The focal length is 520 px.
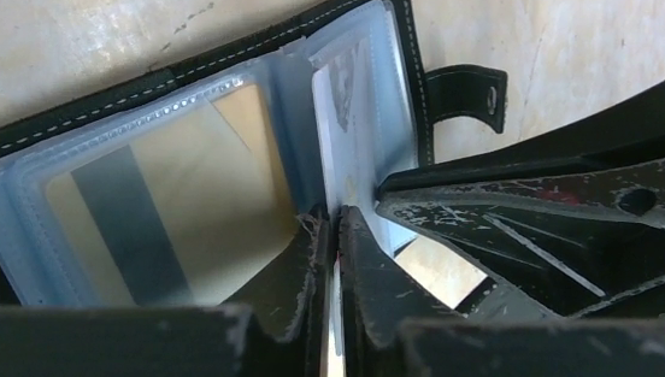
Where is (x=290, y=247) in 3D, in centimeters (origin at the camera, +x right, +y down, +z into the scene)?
(-0.9, 1.3, 11.3)

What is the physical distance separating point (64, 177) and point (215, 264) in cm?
4.7

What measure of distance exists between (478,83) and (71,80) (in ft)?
0.45

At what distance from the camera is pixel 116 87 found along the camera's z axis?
0.12 metres

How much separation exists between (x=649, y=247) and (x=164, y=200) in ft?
0.46

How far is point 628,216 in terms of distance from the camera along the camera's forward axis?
0.14 metres

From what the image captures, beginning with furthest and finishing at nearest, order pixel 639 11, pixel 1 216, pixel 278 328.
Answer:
pixel 639 11
pixel 1 216
pixel 278 328

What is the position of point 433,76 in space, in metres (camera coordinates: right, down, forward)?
(0.038, -0.043, 0.197)

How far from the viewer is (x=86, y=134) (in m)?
0.11

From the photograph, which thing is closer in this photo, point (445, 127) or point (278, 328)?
point (278, 328)

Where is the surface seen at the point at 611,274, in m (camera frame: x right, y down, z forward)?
(0.090, 0.028, 0.170)

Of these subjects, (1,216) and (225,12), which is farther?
(225,12)

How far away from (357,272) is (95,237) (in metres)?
0.06

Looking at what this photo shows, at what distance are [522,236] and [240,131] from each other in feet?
0.32

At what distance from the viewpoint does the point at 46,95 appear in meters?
0.11

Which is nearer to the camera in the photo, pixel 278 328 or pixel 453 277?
pixel 278 328

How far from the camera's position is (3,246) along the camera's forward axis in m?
0.10

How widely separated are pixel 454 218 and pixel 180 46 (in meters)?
0.10

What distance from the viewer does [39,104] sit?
108 millimetres

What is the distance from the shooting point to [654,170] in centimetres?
14.0

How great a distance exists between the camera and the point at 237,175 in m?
0.14

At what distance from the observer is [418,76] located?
190 millimetres

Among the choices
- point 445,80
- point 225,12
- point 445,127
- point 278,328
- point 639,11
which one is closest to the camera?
point 278,328
